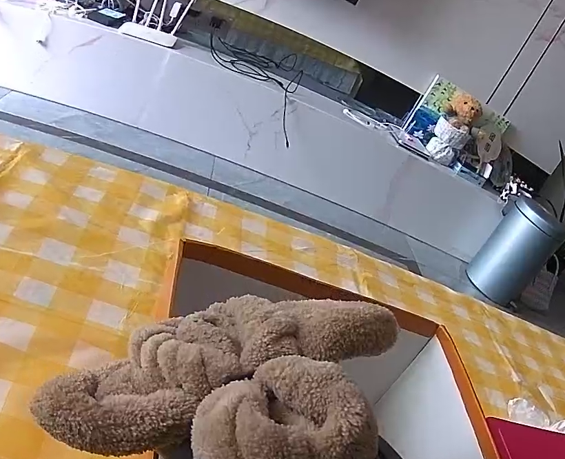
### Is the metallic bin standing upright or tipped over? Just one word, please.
Upright

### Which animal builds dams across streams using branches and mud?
The beaver

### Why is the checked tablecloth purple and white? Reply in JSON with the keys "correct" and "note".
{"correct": false, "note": "The checked tablecloth is yellow and white, not purple and white."}

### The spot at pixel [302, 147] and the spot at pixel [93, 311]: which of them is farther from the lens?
the spot at pixel [302, 147]

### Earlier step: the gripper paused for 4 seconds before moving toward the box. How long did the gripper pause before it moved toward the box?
4 seconds

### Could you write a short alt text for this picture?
A fuzzy brown plush item sits over an orange-edged box on a yellow checked tablecloth, with a long pale cabinet behind.

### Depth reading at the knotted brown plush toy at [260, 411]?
11.9 centimetres

